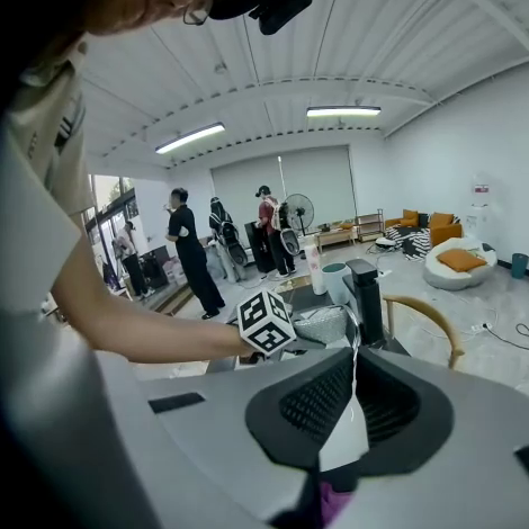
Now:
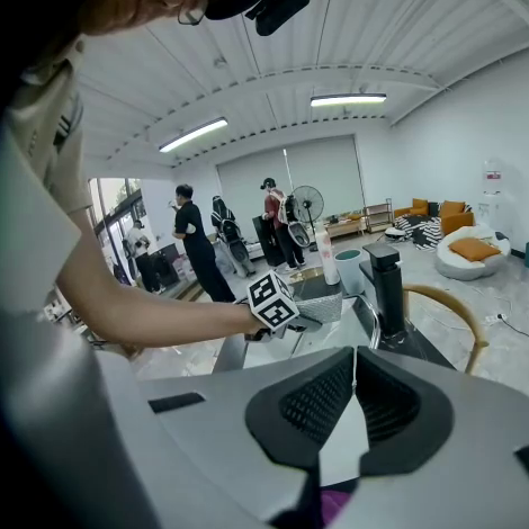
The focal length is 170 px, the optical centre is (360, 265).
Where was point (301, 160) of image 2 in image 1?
[295, 168]
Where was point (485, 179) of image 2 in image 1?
[473, 192]
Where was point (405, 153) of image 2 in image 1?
[397, 165]
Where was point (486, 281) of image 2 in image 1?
[473, 291]
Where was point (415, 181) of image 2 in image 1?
[407, 193]
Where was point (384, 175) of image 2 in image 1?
[376, 185]
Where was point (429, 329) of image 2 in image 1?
[414, 337]
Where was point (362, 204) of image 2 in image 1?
[354, 213]
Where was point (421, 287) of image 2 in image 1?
[405, 298]
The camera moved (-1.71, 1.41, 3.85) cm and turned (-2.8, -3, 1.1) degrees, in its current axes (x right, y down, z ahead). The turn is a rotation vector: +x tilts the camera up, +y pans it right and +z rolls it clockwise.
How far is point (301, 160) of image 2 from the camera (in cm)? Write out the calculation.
Same point in image 1: (295, 168)
Lens distortion: too large to triangulate
Depth ~ 352.1 cm
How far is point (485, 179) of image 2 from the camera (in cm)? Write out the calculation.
Same point in image 1: (473, 192)
Lens distortion: too large to triangulate
Depth ~ 181.8 cm
